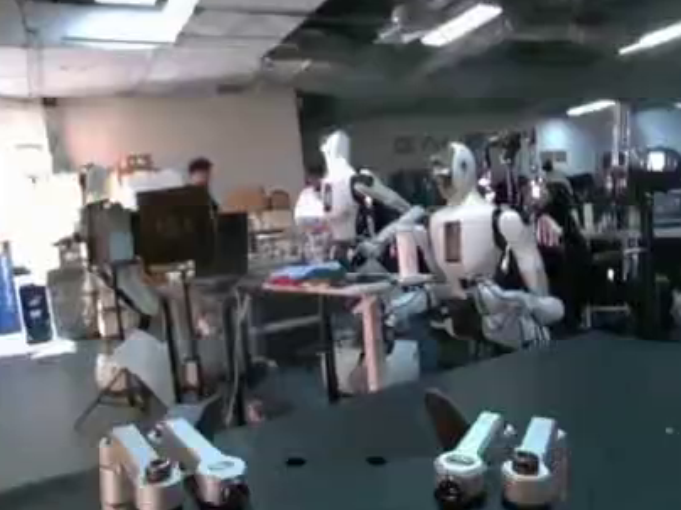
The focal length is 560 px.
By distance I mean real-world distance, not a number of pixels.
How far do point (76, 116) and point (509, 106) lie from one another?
12.633ft

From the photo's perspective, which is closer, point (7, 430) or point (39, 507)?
point (39, 507)

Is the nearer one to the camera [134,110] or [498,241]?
[498,241]

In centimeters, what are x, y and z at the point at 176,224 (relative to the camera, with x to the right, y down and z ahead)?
(-73.6, -13.5, 243.4)

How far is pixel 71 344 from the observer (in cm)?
498.4

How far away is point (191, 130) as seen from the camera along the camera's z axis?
194.92 inches

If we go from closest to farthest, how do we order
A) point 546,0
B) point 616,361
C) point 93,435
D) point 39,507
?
1. point 39,507
2. point 616,361
3. point 93,435
4. point 546,0

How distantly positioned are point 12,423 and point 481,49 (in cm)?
469.7

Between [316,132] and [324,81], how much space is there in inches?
17.68

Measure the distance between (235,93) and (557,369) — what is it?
183.45 inches

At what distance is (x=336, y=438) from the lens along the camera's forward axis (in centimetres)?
61.3

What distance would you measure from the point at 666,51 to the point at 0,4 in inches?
206.63

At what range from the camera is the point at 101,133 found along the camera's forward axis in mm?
4867

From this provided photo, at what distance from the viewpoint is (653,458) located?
0.508 metres

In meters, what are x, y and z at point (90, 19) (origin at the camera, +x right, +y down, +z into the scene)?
(-1.789, -1.683, 3.871)

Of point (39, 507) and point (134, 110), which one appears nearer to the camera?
point (39, 507)

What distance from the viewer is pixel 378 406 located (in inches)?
27.61

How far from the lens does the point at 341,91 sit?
5.008 m

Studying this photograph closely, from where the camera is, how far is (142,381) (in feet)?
11.094

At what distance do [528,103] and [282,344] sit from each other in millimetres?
3033

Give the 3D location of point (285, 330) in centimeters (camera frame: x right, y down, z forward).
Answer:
(-42.9, 58.4, 424.2)

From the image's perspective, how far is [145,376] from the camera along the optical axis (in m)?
3.372

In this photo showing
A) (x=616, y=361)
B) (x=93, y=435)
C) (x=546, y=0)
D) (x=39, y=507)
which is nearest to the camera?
(x=39, y=507)
